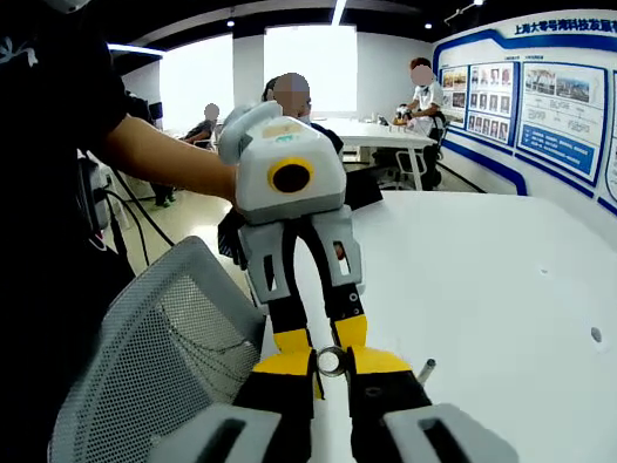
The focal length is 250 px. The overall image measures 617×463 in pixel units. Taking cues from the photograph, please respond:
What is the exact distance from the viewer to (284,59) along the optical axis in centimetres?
364.1

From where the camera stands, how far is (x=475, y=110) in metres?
2.58

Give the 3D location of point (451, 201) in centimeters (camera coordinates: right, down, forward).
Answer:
(46.1, -10.1, 70.8)

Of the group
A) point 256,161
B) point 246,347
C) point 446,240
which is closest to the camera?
point 256,161

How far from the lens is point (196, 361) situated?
24.6cm

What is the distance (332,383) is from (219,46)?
5173 millimetres

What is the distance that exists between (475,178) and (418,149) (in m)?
1.43

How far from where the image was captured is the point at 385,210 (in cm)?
66.2

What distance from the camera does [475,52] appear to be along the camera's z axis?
7.131 feet

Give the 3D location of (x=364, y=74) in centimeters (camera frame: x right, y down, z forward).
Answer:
(92.7, -281.4, 370.4)

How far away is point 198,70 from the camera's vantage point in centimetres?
369.4

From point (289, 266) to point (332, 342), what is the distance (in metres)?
0.19

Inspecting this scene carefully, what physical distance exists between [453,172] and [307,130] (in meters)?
4.18

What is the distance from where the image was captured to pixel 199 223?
2.40 m

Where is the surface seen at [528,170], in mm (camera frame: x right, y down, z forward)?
(2295, -659, 1788)

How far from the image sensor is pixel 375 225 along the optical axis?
1.927 feet

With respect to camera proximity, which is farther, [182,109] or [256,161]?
[182,109]

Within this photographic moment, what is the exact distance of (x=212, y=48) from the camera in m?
3.49

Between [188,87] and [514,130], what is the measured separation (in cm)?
533.6

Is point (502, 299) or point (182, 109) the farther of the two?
point (182, 109)

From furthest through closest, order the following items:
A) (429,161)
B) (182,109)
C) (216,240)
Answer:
(182,109)
(429,161)
(216,240)

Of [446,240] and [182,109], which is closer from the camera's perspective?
[446,240]

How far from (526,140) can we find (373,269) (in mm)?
2736
